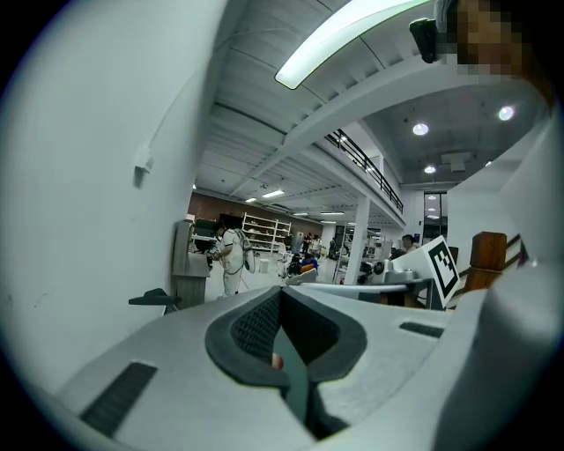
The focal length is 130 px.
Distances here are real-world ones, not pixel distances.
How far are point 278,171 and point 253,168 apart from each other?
2.191ft

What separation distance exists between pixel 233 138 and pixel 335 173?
1917mm

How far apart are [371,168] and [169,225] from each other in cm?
475.6

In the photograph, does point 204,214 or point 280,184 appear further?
point 204,214

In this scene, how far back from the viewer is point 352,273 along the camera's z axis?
2874 millimetres

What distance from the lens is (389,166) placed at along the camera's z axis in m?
4.559

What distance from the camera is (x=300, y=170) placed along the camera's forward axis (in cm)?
290.2

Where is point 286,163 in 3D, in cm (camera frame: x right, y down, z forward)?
(12.8, -126.7, 267.7)

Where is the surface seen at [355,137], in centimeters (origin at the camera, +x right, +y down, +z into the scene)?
(260.5, -297.9, 382.1)

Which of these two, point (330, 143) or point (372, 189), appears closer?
point (330, 143)

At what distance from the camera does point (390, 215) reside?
159.94 inches

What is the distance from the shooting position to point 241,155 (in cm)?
261.9

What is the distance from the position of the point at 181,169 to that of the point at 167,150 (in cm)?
49.7

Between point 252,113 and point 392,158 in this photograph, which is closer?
point 252,113

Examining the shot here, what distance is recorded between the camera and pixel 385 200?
344.4 centimetres

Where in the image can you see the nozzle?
(152, 300)

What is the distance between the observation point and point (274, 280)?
343.8 centimetres

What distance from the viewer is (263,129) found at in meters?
1.628
